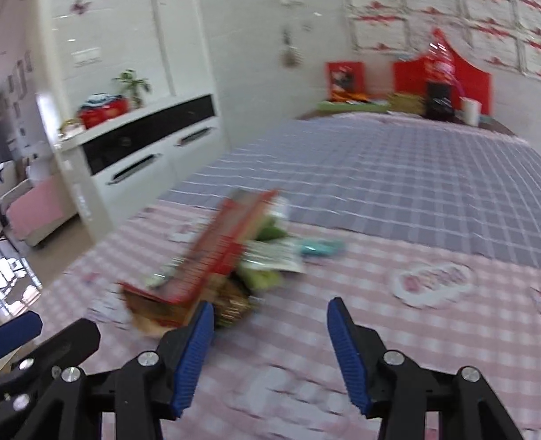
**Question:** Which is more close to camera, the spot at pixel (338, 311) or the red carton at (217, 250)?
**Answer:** the spot at pixel (338, 311)

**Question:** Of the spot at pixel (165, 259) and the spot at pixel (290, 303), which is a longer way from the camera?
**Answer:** the spot at pixel (165, 259)

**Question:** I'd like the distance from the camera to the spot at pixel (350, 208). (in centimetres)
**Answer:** 35.6 centimeters

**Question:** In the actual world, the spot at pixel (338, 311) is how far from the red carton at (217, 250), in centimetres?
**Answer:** 14.6 centimeters

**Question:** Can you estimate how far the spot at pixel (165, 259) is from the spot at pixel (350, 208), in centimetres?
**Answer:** 25.0 centimeters

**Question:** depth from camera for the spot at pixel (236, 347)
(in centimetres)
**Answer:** 20.1 centimeters

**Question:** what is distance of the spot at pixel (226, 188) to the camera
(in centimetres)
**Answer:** 47.6 centimeters

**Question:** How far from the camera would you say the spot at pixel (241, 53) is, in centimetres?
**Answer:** 130.5 centimeters

